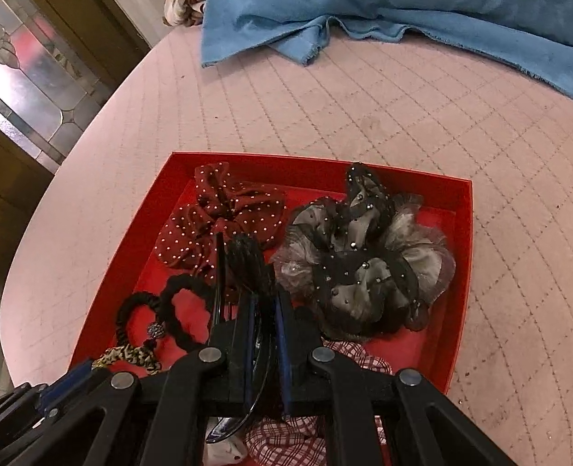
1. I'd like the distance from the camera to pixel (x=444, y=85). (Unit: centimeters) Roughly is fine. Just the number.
23
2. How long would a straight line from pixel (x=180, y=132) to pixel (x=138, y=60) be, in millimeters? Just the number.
812
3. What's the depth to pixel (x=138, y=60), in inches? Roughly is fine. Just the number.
31
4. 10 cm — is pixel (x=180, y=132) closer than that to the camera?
No
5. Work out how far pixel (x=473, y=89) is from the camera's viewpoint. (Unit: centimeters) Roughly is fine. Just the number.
21
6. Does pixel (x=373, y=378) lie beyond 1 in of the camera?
Yes
